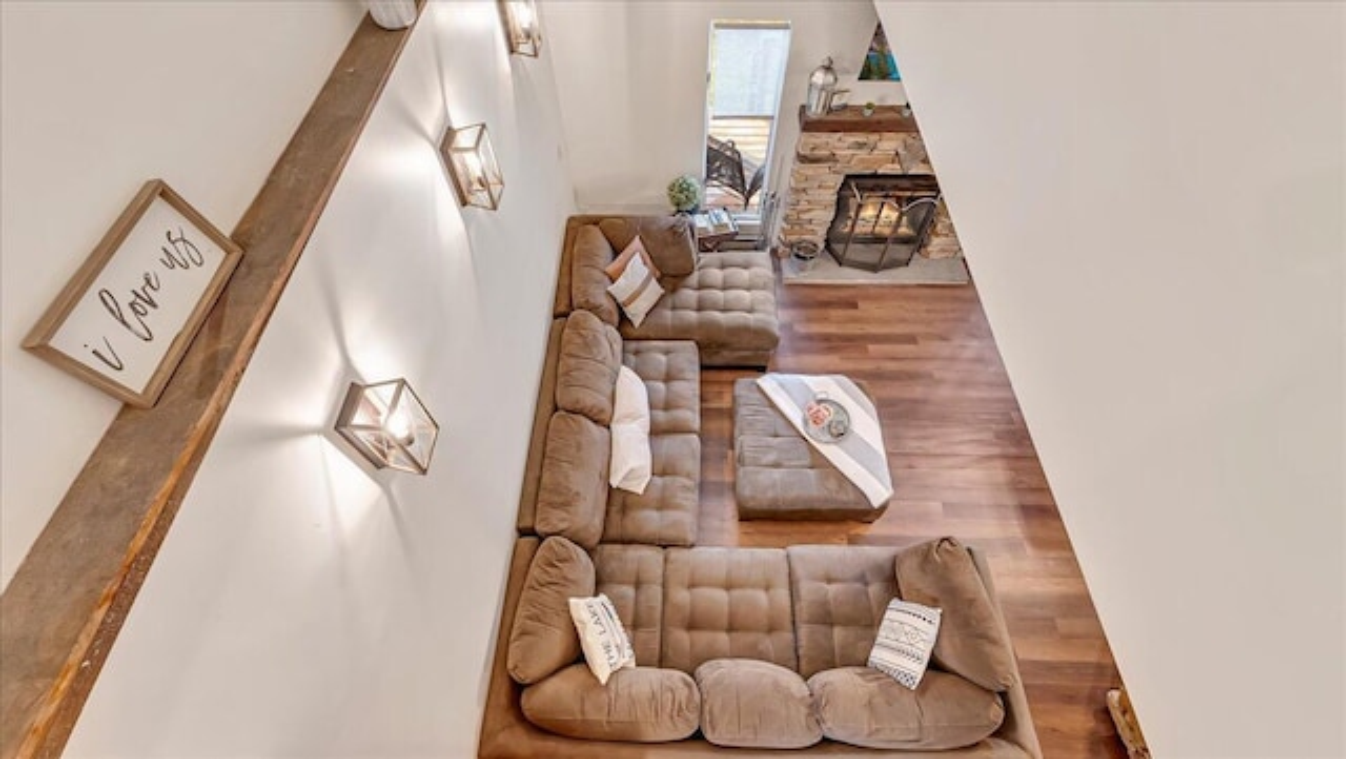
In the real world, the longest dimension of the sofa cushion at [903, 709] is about 2 feet.
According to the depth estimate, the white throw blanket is 11 feet from the camera.
